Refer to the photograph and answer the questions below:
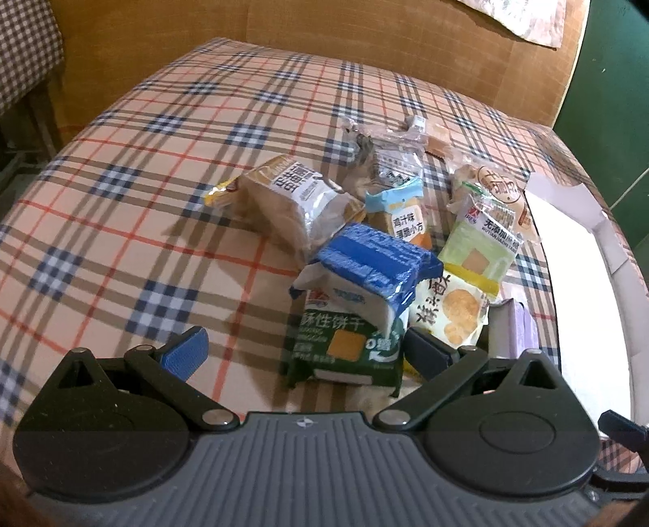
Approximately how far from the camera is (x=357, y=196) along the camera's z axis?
0.234 meters

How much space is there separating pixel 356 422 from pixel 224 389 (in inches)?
4.25

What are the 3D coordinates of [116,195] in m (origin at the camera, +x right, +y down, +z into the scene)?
(-0.161, -0.052, 0.212)

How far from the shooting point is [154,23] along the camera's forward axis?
0.521 m

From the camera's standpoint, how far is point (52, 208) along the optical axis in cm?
18.7

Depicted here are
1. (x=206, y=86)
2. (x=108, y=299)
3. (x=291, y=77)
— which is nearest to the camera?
(x=108, y=299)

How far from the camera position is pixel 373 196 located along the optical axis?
0.635 ft

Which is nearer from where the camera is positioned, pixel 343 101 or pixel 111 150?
pixel 111 150

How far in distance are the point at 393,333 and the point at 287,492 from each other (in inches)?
4.38

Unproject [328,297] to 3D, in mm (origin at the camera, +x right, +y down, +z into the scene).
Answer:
(10, 22, 158)

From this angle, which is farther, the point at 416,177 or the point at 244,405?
the point at 416,177

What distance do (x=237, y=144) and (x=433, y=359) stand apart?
0.252 m

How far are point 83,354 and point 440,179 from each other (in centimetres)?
32.5

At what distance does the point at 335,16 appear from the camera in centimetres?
55.7

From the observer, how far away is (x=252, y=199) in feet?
0.637

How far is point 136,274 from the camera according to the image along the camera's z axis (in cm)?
17.9

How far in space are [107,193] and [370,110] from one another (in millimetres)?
327

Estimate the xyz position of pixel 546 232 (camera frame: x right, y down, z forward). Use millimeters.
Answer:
(283, -29, 277)

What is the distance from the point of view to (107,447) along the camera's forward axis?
4.1 centimetres

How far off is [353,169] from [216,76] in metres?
0.270

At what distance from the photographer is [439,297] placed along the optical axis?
0.181m

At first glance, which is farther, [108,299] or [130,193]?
[130,193]

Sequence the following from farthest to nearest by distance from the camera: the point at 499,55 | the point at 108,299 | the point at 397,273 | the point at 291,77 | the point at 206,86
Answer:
the point at 499,55 > the point at 291,77 > the point at 206,86 > the point at 108,299 > the point at 397,273
